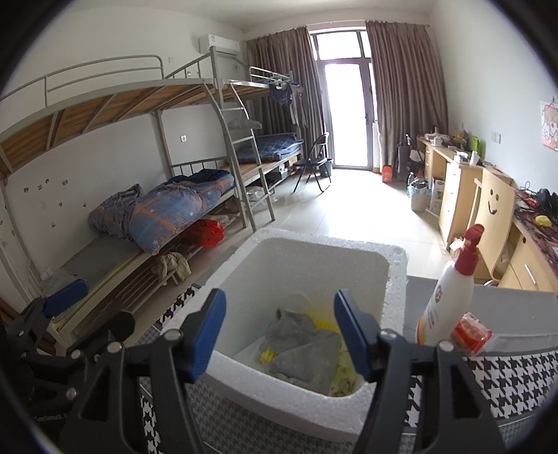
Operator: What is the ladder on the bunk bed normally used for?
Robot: It is used for climbing up to and down from the top bunk.
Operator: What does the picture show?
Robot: A gripper reaches towards an open white foam box with crumpled grey and yellow items inside, on a patterned surface in a room with metal bunk beds, desks and a bright glass door.
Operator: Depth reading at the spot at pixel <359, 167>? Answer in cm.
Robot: Looks like 342 centimetres.
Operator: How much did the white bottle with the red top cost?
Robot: I can't tell its price from the photo.
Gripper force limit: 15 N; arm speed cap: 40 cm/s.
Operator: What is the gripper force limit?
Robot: 15 N
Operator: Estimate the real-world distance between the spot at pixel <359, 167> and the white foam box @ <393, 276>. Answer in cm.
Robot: They're about 374 centimetres apart.
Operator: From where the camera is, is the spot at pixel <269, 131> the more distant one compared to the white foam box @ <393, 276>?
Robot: Yes
